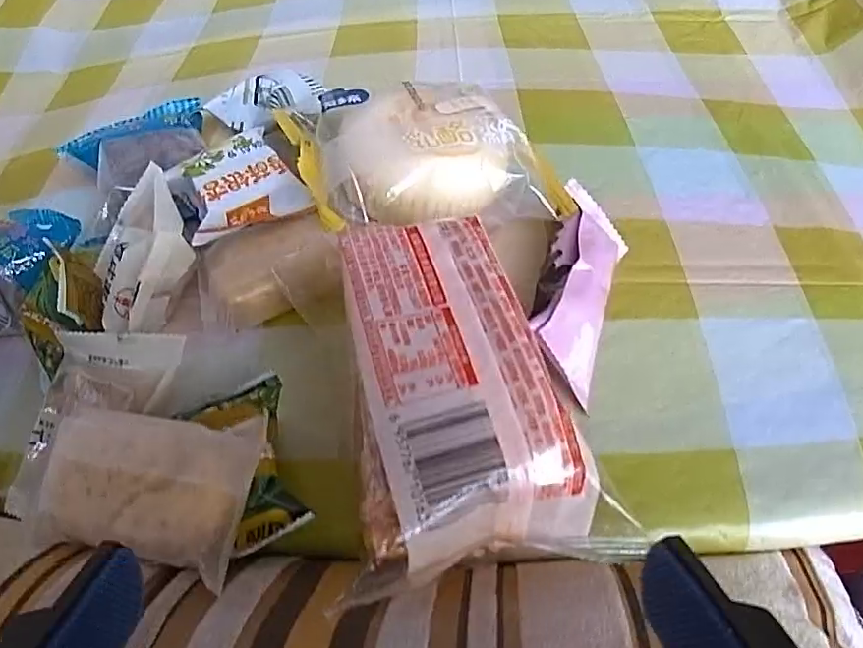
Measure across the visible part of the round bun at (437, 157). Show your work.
Physical size ~ 6.9 cm
Edges: (325, 157), (511, 157)
Size in the image = 511 - 325 = 186 px
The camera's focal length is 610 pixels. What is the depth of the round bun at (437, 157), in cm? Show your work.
Depth = focal length * physical size / size in the image = 610 * 6.9 / 186 = 22.6 cm
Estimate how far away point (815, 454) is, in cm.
17.6
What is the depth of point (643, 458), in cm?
18.5
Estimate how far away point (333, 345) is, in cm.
22.3
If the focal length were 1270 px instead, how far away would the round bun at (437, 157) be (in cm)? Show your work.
Depth = focal length * physical size / size in the image = 1270 * 6.9 / 186 = 47.1 cm
